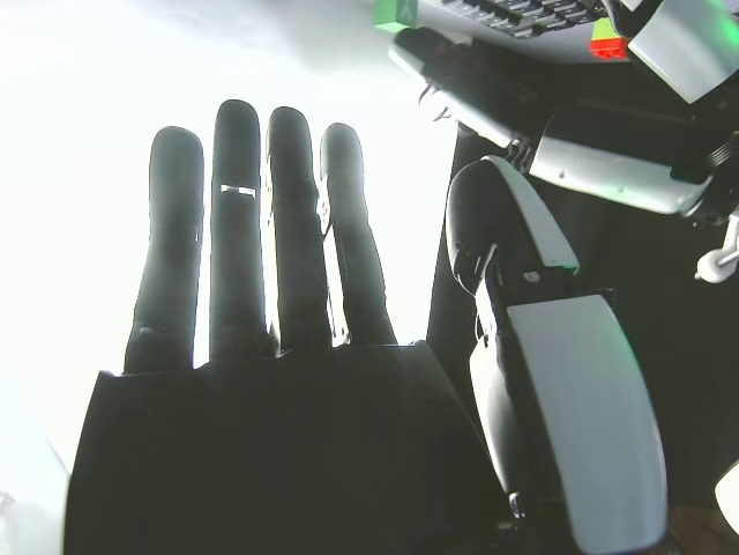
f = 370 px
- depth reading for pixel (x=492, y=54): 42.0 centimetres.
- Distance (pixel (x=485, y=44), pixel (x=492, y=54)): 2.0 centimetres.
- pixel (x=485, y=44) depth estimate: 40.5 centimetres.
